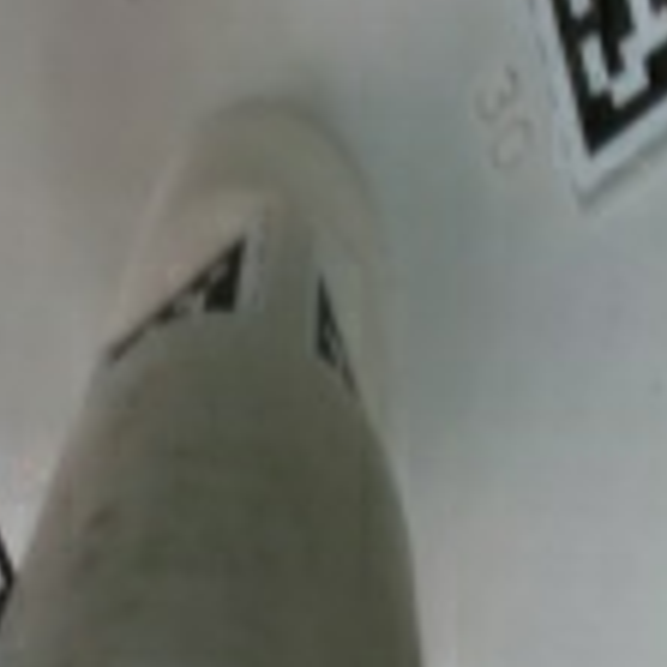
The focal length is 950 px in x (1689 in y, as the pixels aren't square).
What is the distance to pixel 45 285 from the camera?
15.7cm

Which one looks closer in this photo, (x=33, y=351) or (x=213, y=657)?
(x=213, y=657)

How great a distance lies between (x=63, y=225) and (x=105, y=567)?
8.6cm

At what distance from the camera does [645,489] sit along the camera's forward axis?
16.3 centimetres

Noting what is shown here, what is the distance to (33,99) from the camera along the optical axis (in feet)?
0.495

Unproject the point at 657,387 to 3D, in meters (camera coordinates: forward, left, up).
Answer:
(0.159, -0.053, -0.005)

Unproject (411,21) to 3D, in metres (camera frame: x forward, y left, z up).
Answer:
(0.147, -0.012, 0.027)

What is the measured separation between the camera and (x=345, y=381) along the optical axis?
0.301 ft

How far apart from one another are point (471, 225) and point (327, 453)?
0.224 feet

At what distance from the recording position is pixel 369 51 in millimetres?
148

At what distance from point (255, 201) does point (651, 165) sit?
0.210ft

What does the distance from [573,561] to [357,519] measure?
0.086m

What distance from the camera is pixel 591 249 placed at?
0.506 ft

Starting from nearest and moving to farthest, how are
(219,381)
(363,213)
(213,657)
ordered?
(213,657) < (219,381) < (363,213)

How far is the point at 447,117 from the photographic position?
0.150 meters

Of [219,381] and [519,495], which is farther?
[519,495]

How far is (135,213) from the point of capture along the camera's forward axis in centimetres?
15.5

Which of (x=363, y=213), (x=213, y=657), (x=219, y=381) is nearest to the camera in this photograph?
(x=213, y=657)

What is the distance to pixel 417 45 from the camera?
14.8 cm

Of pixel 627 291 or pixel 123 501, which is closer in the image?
pixel 123 501

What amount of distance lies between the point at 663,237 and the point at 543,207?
19 mm

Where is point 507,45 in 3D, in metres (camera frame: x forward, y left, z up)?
(0.148, -0.027, 0.025)

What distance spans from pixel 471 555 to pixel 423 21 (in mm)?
53
